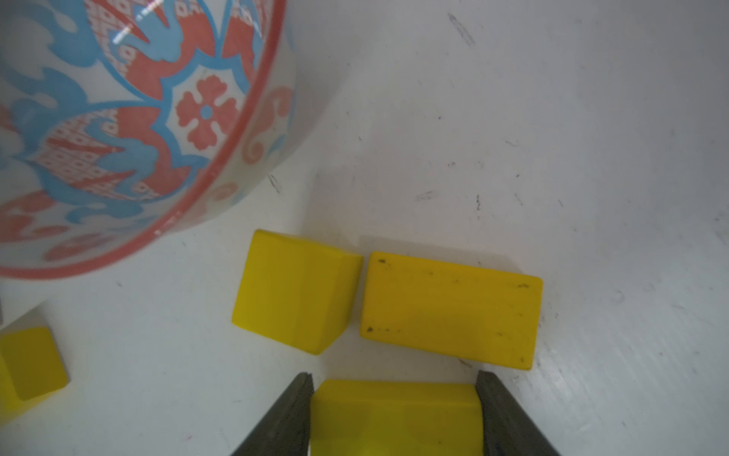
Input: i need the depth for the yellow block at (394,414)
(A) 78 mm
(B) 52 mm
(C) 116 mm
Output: (A) 78 mm
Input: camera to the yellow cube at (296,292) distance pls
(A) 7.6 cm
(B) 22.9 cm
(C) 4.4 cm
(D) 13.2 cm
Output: (A) 7.6 cm
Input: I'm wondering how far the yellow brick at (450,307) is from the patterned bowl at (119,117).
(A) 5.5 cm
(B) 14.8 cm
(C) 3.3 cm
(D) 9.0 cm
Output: (B) 14.8 cm
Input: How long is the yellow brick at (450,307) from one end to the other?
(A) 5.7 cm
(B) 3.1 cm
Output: (A) 5.7 cm
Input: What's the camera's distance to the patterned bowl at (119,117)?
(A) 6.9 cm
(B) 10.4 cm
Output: (B) 10.4 cm
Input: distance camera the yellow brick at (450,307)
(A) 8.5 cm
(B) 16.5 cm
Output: (A) 8.5 cm
